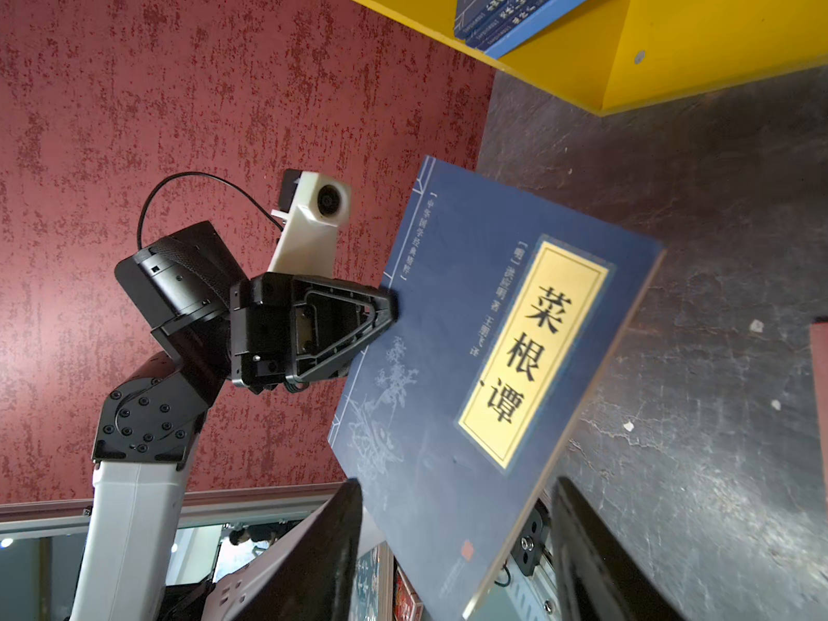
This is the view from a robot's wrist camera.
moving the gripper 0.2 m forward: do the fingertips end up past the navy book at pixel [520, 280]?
yes

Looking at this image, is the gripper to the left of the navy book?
yes

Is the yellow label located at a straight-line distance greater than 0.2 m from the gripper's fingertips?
no

